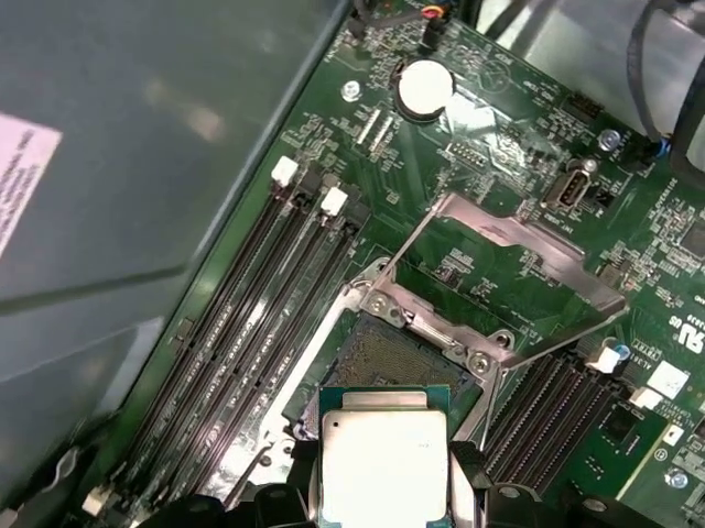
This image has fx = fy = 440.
Input: Tell me how far it is between the surface at (x=275, y=190) and the green circuit board at pixel (x=661, y=220).
Output: 5.9 in
Input: Compute the norm of the vector from the square silver-topped chip at pixel (x=384, y=468) to the square silver-rimmed socket at pixel (x=386, y=352).
Output: 1.7 in
Input: What depth does the camera see the square silver-topped chip at pixel (x=384, y=468) at?
Output: 5.7 in
Input: Distance, the surface at (x=89, y=383) to the surface at (x=185, y=398)?
Output: 1.6 in
Input: depth of the green circuit board at pixel (x=661, y=220)
Output: 6.7 in
Input: Using depth, how far is the surface at (x=234, y=158) from the surface at (x=177, y=381)?
Output: 3.7 in
Input: The surface at (x=60, y=221) to the surface at (x=663, y=20), how far?
Output: 8.8 in
Input: The surface at (x=275, y=190) closer than 14 in to the lens?
Output: yes
